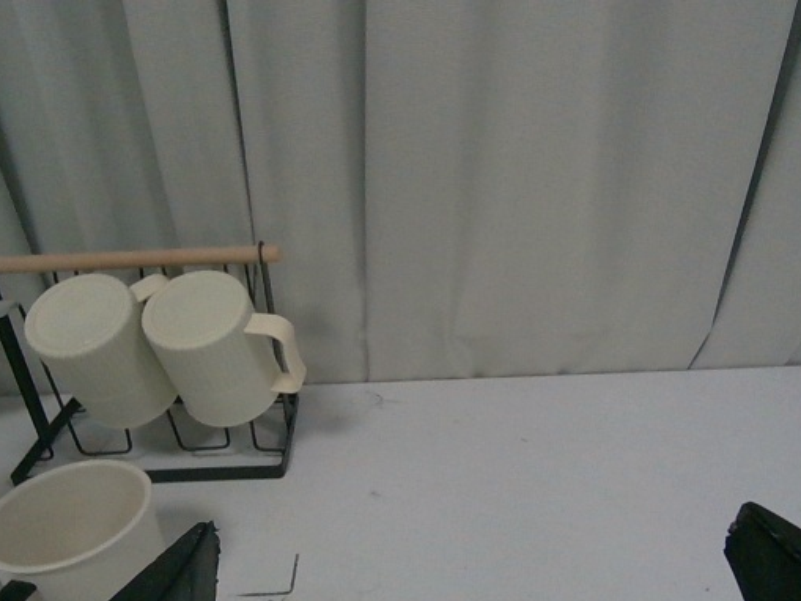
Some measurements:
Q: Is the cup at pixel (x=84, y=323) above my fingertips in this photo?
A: Yes
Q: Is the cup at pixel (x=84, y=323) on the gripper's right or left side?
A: Left
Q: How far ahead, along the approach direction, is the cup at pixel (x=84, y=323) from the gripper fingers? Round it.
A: 31 centimeters
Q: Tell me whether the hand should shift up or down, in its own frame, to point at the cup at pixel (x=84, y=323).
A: Down
